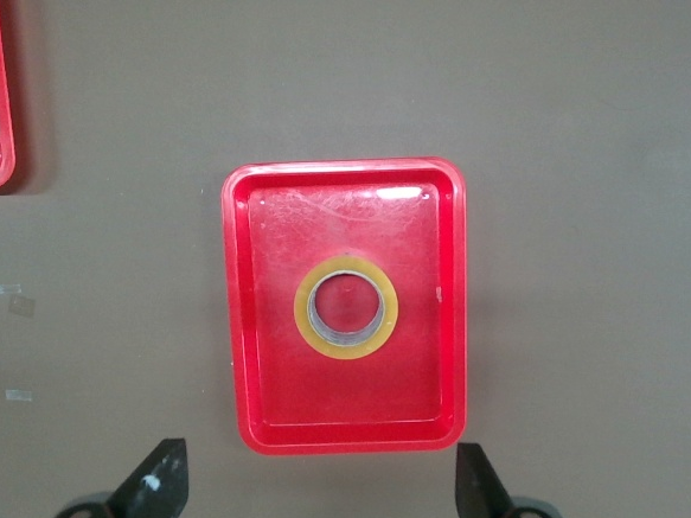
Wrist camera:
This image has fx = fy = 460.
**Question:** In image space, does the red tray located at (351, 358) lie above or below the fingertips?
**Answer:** above

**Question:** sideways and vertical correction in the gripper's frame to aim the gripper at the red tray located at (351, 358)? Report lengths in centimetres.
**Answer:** right: 0.9cm; down: 5.7cm

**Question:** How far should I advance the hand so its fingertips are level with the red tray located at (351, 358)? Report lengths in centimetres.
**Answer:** around 33.1cm

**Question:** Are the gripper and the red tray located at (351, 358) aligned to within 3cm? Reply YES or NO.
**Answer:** NO

